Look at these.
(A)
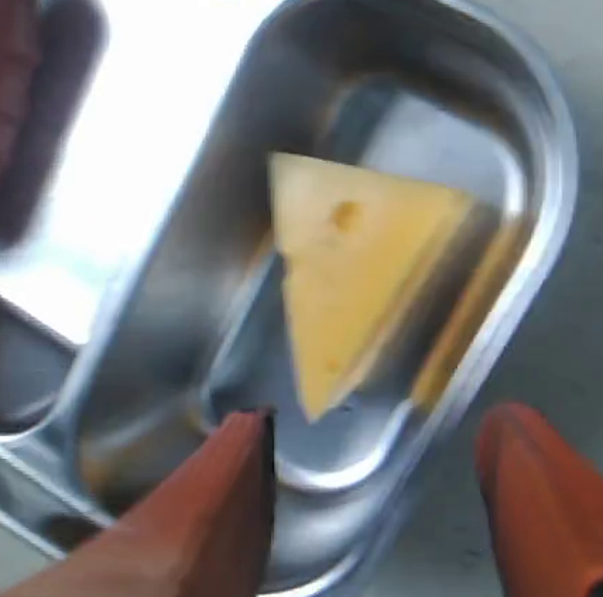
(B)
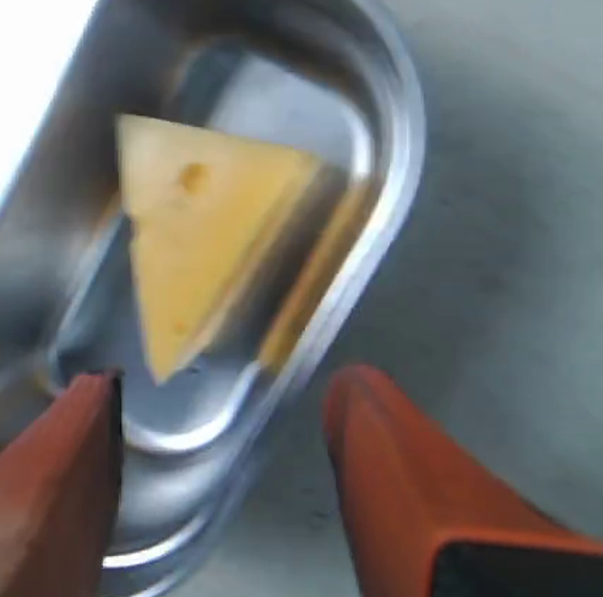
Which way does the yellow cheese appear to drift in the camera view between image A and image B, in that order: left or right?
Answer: Left
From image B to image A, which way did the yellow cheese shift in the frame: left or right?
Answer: Right
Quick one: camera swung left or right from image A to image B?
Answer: Right
